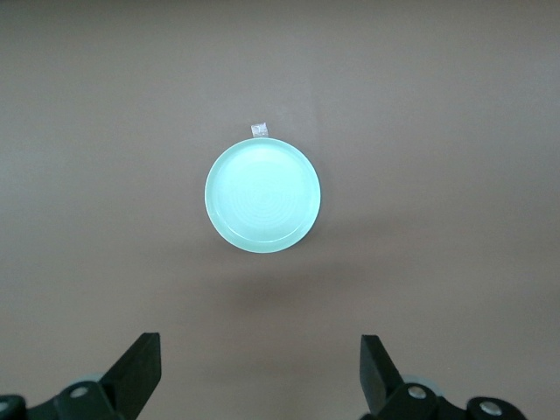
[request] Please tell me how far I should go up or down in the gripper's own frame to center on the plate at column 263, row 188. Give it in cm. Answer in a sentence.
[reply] You need 6.9 cm up.
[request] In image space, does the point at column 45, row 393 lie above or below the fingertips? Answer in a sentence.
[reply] In the picture, the point at column 45, row 393 is below the fingertips.
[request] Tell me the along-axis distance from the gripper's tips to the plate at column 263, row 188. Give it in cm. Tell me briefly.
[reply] Roughly 39.8 cm ahead of the tips.
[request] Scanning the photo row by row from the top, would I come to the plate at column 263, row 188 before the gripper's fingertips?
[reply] Yes.
